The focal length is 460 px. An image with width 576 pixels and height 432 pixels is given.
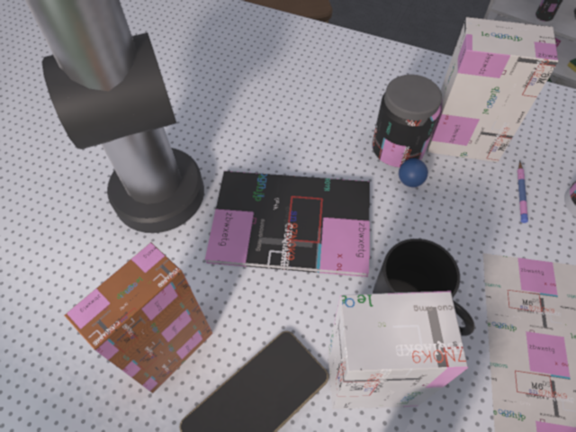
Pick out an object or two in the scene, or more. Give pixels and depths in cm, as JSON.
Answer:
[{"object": "box", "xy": [143, 319], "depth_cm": 39.2}, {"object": "ball", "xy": [413, 173], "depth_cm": 61.7}, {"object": "phone", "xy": [261, 391], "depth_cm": 50.1}, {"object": "jar", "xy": [406, 119], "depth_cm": 58.2}]

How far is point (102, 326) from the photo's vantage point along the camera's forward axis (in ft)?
1.21

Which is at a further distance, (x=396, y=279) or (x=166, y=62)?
(x=166, y=62)

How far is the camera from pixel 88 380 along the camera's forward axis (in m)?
0.52

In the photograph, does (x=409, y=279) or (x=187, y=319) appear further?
(x=409, y=279)

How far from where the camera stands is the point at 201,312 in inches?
18.84

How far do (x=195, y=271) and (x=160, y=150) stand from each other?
0.511 ft

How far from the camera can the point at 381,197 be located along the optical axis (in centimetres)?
63.9

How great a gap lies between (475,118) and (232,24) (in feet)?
1.54

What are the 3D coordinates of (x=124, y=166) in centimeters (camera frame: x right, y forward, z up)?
(-18.7, 53.1, 5.7)

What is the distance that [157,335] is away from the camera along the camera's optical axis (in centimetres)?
43.0

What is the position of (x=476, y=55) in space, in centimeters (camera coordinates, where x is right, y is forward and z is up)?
(21.4, 52.8, 18.2)

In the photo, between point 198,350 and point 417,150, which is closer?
point 198,350

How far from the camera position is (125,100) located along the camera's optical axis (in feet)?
1.46

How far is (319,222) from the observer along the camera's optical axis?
0.61 metres

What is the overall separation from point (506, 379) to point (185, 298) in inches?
14.17

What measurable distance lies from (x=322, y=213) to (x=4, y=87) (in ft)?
1.87

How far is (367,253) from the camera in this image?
1.911 ft
